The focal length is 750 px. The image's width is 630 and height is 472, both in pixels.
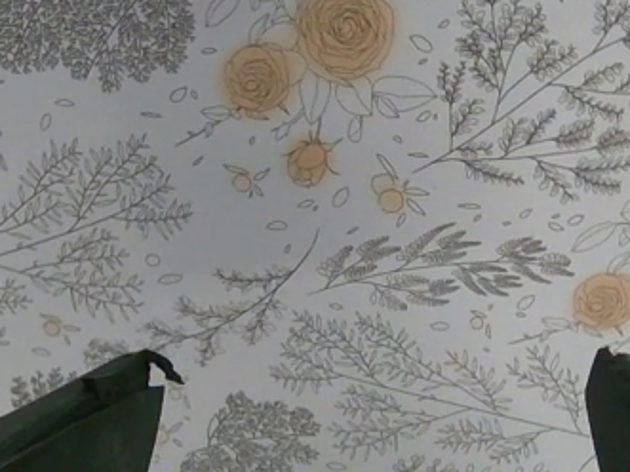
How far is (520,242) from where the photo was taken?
0.314 metres

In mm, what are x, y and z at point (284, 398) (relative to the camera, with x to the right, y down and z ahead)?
(-14, 77, 351)

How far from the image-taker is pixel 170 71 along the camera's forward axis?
314 millimetres

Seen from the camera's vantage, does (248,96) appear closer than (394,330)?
Yes

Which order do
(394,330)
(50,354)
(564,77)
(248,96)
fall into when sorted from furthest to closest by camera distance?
1. (50,354)
2. (394,330)
3. (248,96)
4. (564,77)

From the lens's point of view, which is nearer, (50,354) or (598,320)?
(598,320)

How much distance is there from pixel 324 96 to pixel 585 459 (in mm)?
206

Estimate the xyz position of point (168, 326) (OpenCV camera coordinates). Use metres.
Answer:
(-0.067, 0.042, 0.348)

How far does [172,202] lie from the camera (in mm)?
331

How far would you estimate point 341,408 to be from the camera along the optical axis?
348 millimetres

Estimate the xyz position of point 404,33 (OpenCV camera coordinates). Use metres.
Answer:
(0.035, -0.079, 0.297)

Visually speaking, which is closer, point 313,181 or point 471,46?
point 471,46

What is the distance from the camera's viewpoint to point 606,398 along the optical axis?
0.130 m

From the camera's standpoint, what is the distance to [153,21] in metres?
0.310

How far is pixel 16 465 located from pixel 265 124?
23.0 centimetres

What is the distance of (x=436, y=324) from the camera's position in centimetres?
33.0

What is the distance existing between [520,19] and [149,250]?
7.24 inches

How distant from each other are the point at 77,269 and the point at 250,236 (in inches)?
3.22

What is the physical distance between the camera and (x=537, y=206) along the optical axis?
12.15 inches

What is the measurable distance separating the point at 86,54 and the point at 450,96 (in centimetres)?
14.9

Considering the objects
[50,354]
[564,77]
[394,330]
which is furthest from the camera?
[50,354]

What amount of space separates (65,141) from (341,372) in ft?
0.513

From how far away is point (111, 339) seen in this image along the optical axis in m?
0.354
